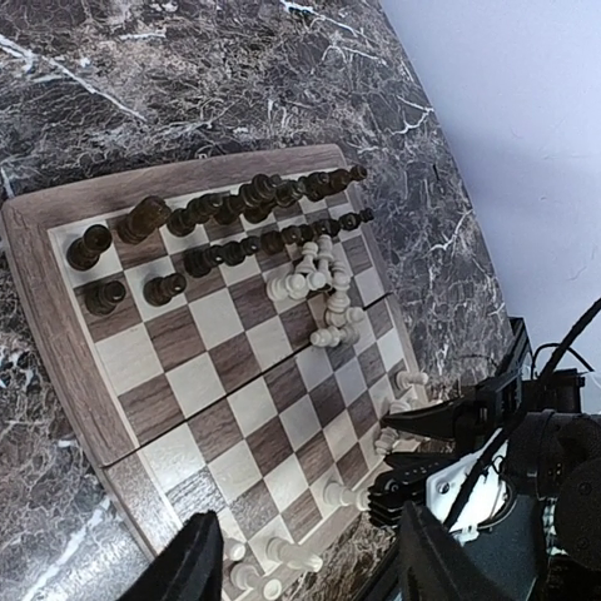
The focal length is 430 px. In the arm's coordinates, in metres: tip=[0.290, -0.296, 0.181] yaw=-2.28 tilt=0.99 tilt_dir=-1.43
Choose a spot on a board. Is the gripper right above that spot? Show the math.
Board: at (202, 401)
Going straight down, the gripper lands at: (108, 466)
Offset right in the image ≈ 0.055 m
Offset up in the image ≈ 0.036 m
Image right, in the arm's axes = (cos(yaw), sin(yaw)) = (cos(-2.28), sin(-2.28)) = (-0.651, -0.759)
Image up, in the arm's axes = (-sin(yaw), cos(yaw)) = (0.759, -0.651)
Move = offset right × image right + offset up × image up = 0.055 × (-0.651, -0.759) + 0.036 × (0.759, -0.651) = (-0.008, -0.065) m
Goal = tip + move = (0.290, -0.296) + (-0.008, -0.065) = (0.282, -0.361) m
Length of the move = √((-0.008)² + (-0.065)²) = 0.065 m
Lined up (within 0.02 m)? 0.065 ≥ 0.02, so no
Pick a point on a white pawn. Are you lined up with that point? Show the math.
White pawn: at (282, 551)
Going straight down, the gripper lands at: (108, 466)
Offset right in the image ≈ 0.105 m
Offset up in the image ≈ -0.060 m
Image right, in the arm's axes = (cos(yaw), sin(yaw)) = (cos(-2.28), sin(-2.28)) = (-0.651, -0.759)
Image up, in the arm's axes = (-sin(yaw), cos(yaw)) = (0.759, -0.651)
Move = offset right × image right + offset up × image up = 0.105 × (-0.651, -0.759) + (-0.060) × (0.759, -0.651) = (-0.114, -0.041) m
Goal = tip + move = (0.290, -0.296) + (-0.114, -0.041) = (0.176, -0.337) m
Length of the move = √((-0.114)² + (-0.041)²) = 0.121 m
Lined up (within 0.02 m)? 0.121 ≥ 0.02, so no
